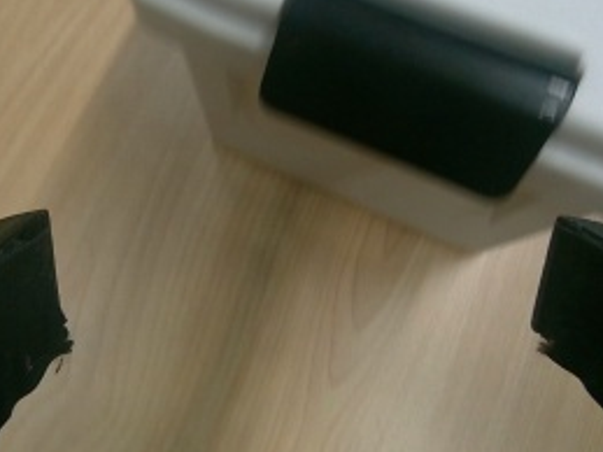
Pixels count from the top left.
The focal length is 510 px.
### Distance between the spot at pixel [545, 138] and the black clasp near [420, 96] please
2.9 cm

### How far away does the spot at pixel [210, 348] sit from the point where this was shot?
24.3 cm

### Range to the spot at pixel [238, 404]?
23.8 cm

